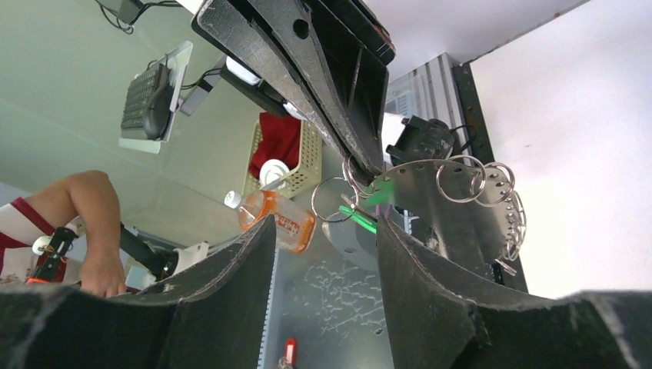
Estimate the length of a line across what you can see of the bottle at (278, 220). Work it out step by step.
Actual size ≈ 19.9 cm
Edges: (227, 195), (312, 237)
Apparent size = √((312 − 227)² + (237 − 195)²) = 95 px
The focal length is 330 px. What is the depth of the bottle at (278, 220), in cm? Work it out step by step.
Distance = focal length × actual size ÷ apparent size = 330 × 19.9 ÷ 95 = 69.1 cm
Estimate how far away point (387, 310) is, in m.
0.120
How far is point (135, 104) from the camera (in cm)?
72.1
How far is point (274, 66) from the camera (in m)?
0.170
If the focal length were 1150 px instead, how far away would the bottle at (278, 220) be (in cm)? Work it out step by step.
Distance = focal length × actual size ÷ apparent size = 1150 × 19.9 ÷ 95 = 240.9 cm
